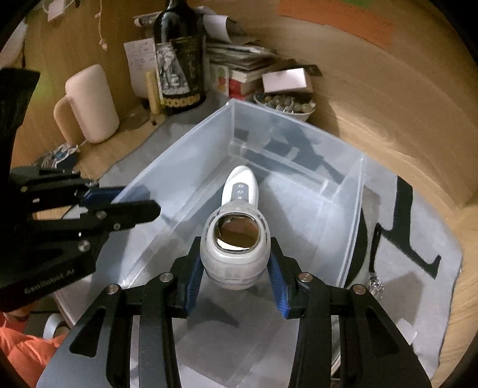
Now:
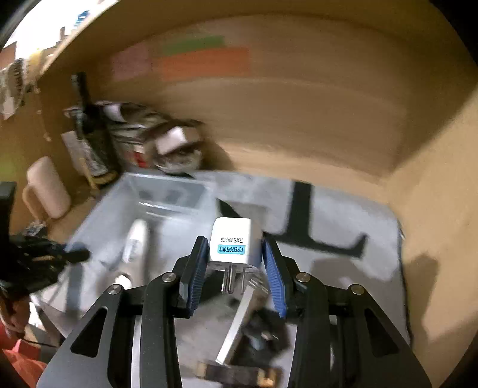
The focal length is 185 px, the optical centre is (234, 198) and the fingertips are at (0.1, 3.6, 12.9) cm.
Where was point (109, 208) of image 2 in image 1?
[196, 139]
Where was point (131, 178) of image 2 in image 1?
[235, 105]
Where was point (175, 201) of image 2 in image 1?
[286, 155]
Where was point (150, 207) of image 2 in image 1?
[251, 153]
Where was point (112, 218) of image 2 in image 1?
[193, 154]
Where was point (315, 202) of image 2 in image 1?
[413, 207]
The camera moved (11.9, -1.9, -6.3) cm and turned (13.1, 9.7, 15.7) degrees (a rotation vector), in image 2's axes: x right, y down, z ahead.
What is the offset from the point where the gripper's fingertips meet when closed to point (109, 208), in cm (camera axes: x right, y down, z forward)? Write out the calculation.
In image 1: (196, 139)
Lens distortion: too large to triangulate
Depth ≈ 23.9 cm
Right of the camera ≈ -19.4 cm
Down from the camera ≈ 1.6 cm
Offset = (right, down, depth) - fingertips = (-19.4, 1.6, 23.9) - (0.1, 3.6, 12.9) = (-19.5, -2.0, 11.0) cm
Is that point where the fingertips would close? no
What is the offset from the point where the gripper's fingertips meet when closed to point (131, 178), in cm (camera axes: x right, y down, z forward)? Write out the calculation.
In image 1: (235, 105)
Lens distortion: too large to triangulate
Depth ≈ 27.4 cm
Right of the camera ≈ -17.2 cm
Down from the camera ≈ -3.4 cm
Offset = (right, down, depth) - fingertips = (-17.2, -3.4, 27.4) - (0.1, 3.6, 12.9) = (-17.3, -7.0, 14.5) cm
Is that point where the fingertips would close? no
